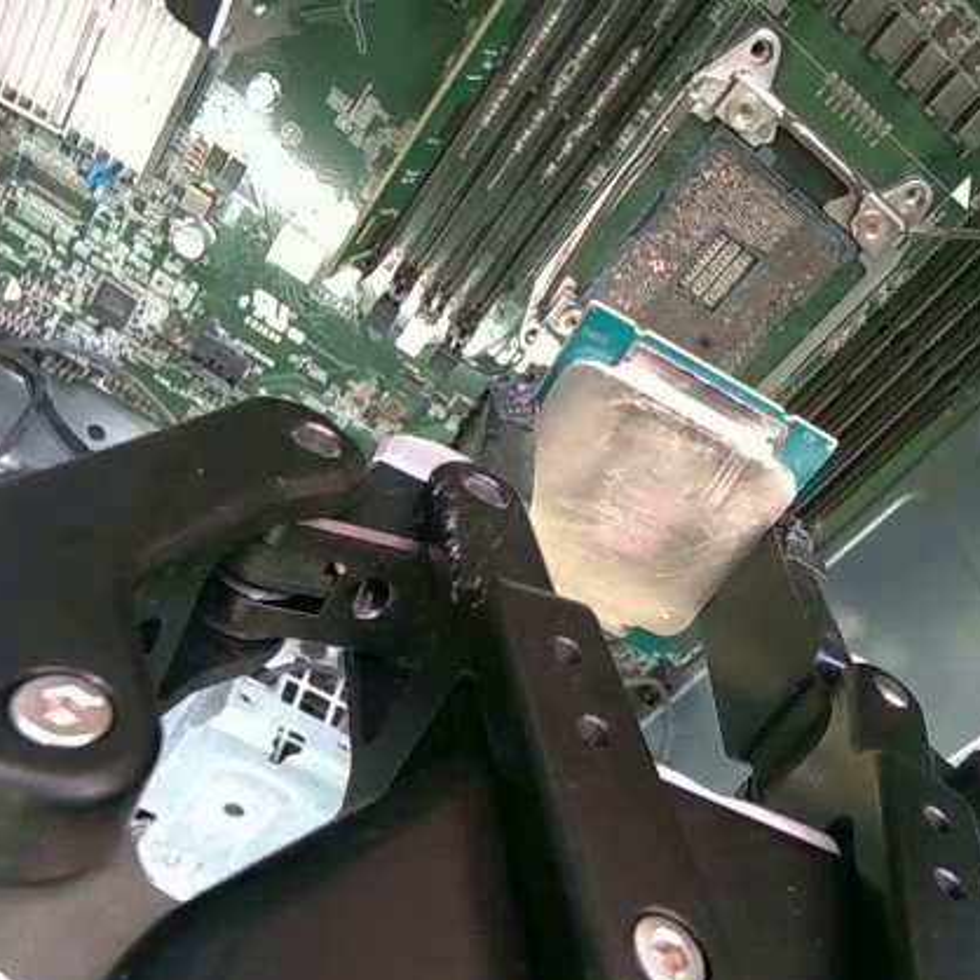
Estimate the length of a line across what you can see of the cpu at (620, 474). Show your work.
Real size ≈ 4.0 cm
Edge pixels: (534, 423), (746, 548)
Apparent size = √((746 - 534)² + (548 - 423)²) = 246 px
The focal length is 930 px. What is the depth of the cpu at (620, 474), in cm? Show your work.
Distance from the camera = focal length · real size / apparent size = 930 · 4.0 / 246 = 15.1 cm
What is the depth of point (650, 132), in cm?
23.6
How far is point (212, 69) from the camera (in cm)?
23.1
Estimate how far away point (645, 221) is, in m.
0.248
